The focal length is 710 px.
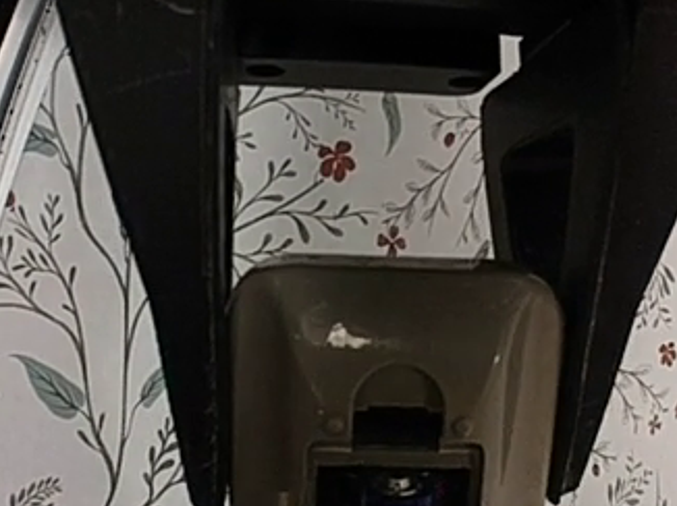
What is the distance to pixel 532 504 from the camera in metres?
0.10

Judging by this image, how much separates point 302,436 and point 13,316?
20.5 centimetres

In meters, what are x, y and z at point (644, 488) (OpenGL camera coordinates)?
(0.186, -0.150, -0.395)

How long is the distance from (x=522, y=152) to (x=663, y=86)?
0.125ft

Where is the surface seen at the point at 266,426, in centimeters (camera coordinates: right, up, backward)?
(-1.0, -2.4, -9.5)

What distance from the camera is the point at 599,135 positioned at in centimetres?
9.2

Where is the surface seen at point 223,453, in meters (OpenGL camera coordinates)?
(-0.016, -0.028, -0.096)

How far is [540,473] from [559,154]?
1.98 inches

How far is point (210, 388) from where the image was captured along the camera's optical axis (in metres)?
0.09

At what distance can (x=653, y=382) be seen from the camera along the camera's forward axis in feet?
1.32

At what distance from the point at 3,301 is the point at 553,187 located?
0.726 ft

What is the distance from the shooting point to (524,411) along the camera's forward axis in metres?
0.09

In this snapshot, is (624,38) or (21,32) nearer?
(624,38)

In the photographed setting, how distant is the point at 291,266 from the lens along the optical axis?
0.10 meters

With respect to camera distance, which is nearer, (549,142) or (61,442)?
(549,142)

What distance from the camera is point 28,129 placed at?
0.26 metres

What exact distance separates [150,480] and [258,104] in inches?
6.59

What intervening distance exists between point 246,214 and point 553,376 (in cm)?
21.9

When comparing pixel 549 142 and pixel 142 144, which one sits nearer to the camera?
pixel 142 144

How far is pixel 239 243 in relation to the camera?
30.0 centimetres

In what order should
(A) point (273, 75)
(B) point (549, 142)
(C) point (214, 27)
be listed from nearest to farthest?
(C) point (214, 27) → (B) point (549, 142) → (A) point (273, 75)

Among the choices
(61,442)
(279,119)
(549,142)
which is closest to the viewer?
(549,142)

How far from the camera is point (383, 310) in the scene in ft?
0.30
